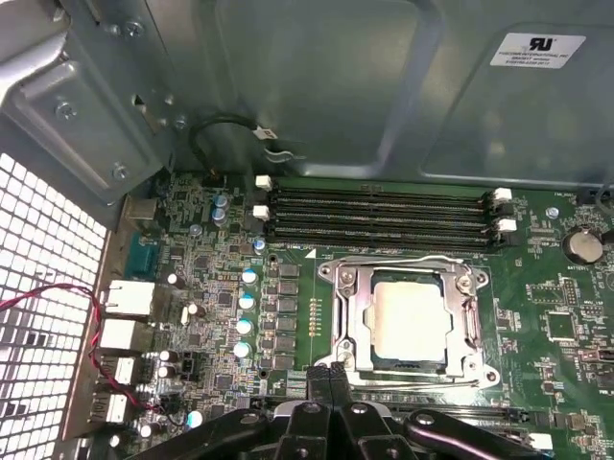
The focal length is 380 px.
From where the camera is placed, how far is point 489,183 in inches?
9.76

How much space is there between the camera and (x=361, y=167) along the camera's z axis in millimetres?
246

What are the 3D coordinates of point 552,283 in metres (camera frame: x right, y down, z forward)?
(0.150, 0.030, 0.229)

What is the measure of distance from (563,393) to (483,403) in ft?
0.153

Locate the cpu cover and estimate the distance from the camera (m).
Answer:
[350,317], 0.215 m

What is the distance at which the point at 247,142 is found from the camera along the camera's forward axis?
0.718ft

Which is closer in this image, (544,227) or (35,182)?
(35,182)

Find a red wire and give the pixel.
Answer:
(97, 326)

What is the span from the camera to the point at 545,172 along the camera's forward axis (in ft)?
0.771

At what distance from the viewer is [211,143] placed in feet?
0.713

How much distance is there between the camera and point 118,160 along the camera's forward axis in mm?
170

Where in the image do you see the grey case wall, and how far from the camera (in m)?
(317, 86), 0.177 m

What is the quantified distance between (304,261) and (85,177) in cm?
12.3

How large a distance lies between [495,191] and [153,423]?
0.234 metres

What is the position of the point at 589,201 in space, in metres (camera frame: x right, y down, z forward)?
(0.187, -0.021, 0.247)

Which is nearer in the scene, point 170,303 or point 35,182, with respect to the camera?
point 35,182

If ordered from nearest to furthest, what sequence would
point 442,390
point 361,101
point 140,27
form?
1. point 140,27
2. point 361,101
3. point 442,390

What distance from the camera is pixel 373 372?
0.207 meters

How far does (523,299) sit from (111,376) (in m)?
0.234

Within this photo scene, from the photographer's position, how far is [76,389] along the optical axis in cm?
17.3
